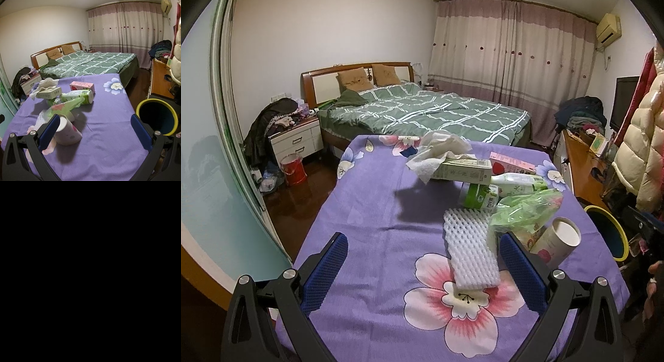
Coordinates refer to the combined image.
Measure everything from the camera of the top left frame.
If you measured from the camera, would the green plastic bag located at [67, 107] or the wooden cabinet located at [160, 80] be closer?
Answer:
the green plastic bag
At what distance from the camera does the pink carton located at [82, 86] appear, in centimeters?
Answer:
39.0 cm
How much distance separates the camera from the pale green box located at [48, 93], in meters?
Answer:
0.311 m
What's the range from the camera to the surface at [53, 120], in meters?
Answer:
0.104 m
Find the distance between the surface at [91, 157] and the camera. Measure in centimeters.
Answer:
17.3 cm
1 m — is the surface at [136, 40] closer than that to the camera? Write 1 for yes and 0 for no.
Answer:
0
